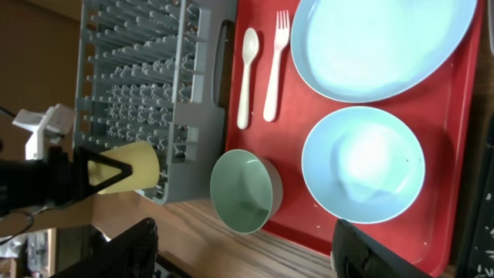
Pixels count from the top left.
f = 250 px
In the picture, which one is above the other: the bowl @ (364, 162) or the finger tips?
the bowl @ (364, 162)
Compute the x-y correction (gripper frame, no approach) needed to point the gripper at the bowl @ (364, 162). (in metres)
0.139 meters to the right and 0.076 meters down
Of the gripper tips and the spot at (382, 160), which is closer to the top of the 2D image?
the spot at (382, 160)
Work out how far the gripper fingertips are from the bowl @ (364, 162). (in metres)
0.242 meters
